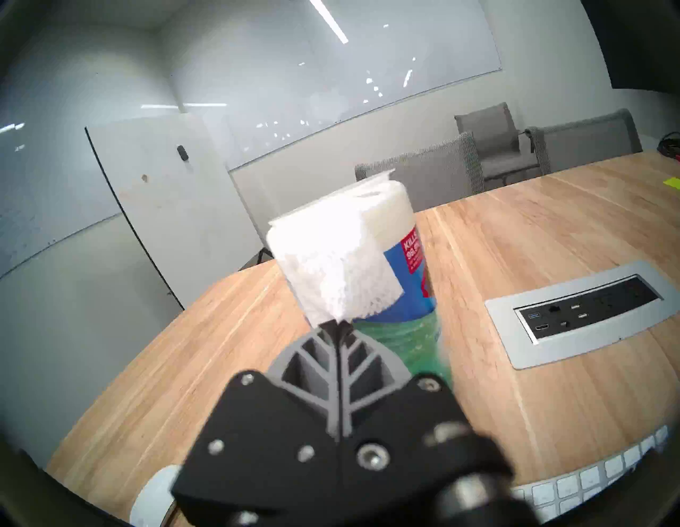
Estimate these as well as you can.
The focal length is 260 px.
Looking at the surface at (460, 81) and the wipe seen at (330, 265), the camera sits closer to the wipe seen at (330, 265).
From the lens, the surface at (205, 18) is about 1.94 m away.
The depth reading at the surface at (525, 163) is 1.66 m.
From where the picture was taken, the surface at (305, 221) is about 0.13 m away.
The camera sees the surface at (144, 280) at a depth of 1.72 m.
